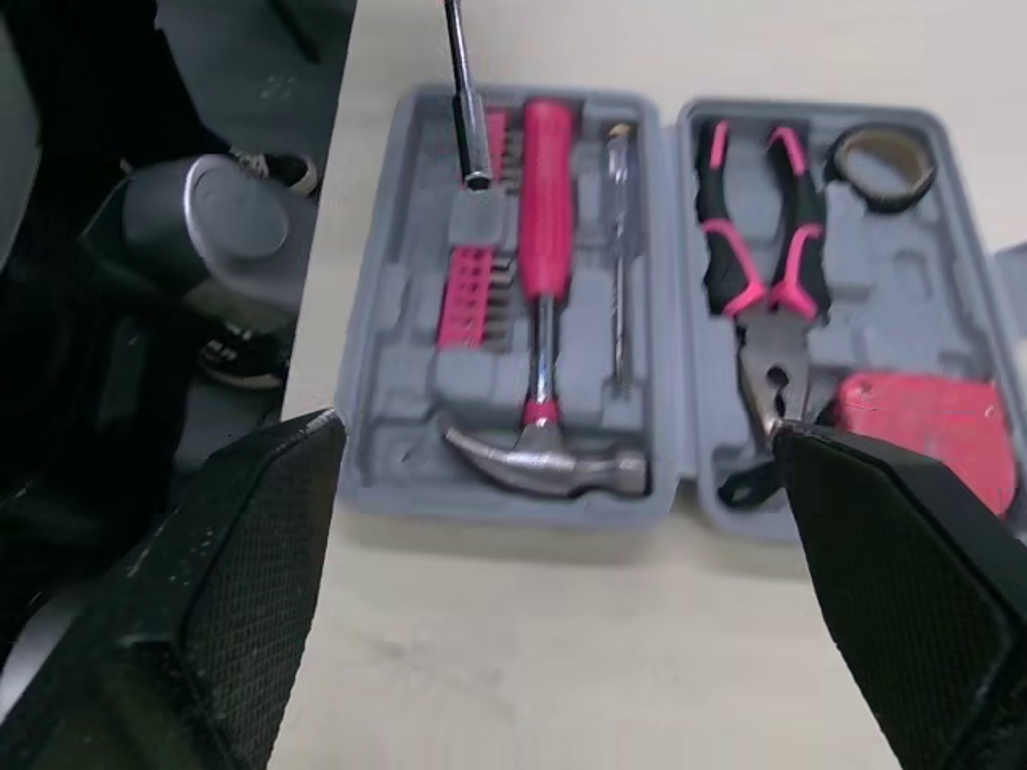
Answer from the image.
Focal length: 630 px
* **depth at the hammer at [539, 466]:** 21.8 centimetres.
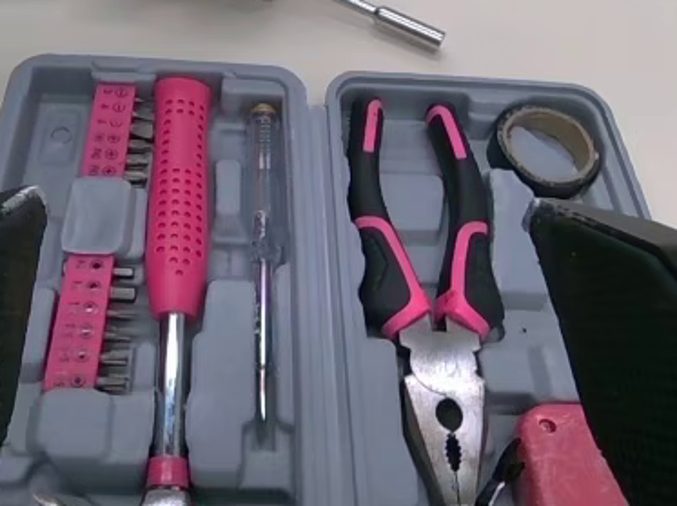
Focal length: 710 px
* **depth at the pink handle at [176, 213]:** 25.5 centimetres.
